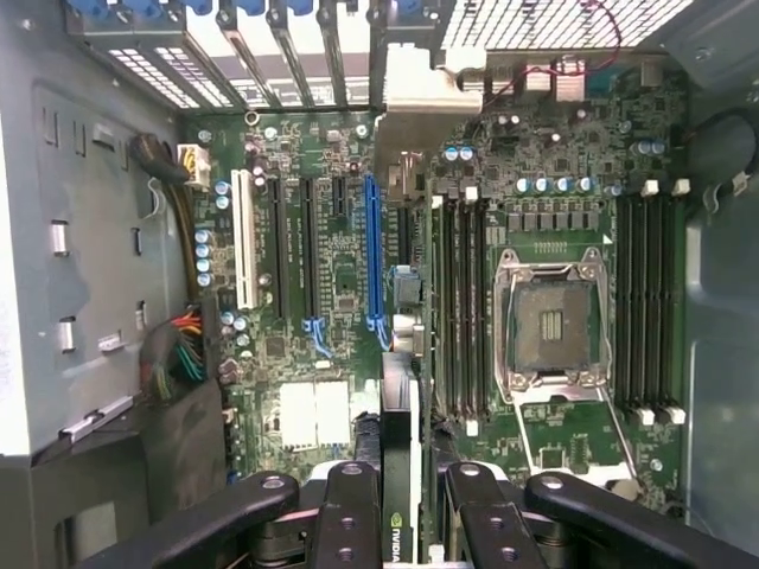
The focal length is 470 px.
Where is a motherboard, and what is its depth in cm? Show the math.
Position in the image: (541, 236)
Edge pixels: (212, 295), (680, 289)
Size in the image = sqrt((680 - 212)^2 + (295 - 289)^2) = 468 px
True size: about 30.8 cm
Depth = focal length * true size / size in the image = 470 * 30.8 / 468 = 30.9 cm
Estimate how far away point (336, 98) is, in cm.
27.9
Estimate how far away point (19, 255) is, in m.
0.161
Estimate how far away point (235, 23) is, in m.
0.188
